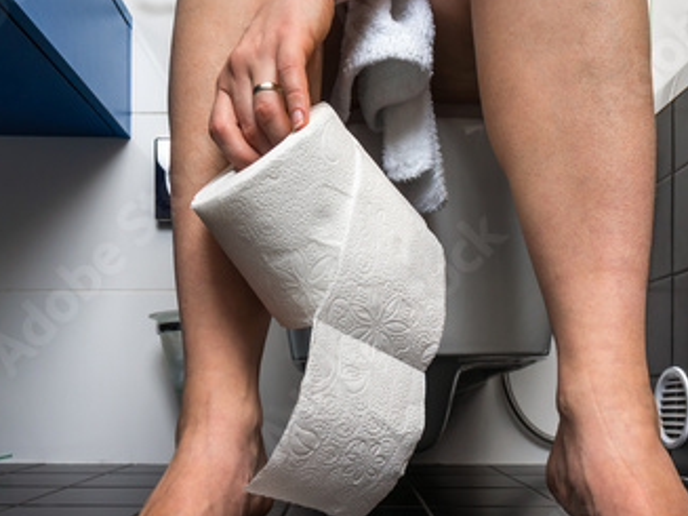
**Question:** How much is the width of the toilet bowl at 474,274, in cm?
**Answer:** around 36.7 centimetres

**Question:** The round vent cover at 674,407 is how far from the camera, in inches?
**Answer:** around 53.4 inches

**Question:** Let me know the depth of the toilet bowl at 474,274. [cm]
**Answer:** around 109.1 centimetres

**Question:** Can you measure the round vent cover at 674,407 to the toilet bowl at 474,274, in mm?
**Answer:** around 420 millimetres

